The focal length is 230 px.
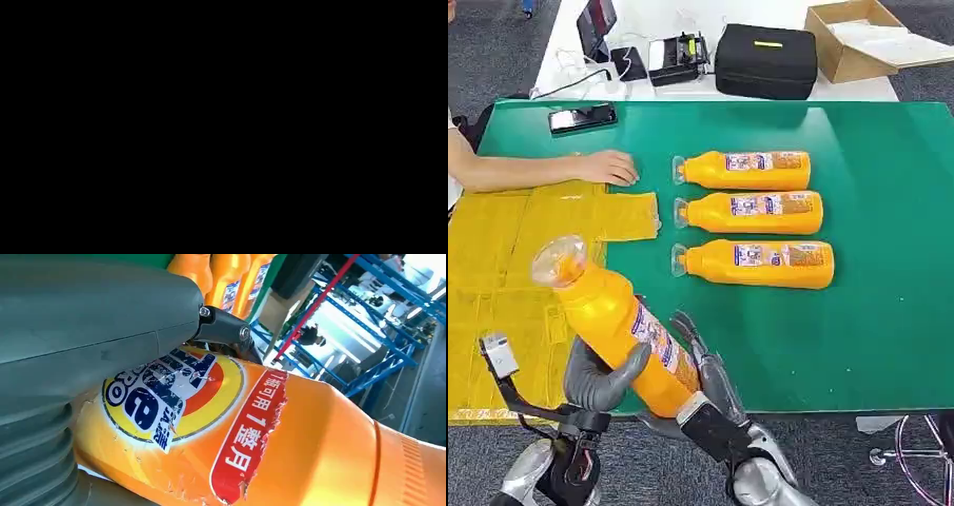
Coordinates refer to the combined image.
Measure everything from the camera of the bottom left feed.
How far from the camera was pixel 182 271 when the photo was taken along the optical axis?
31.4 centimetres
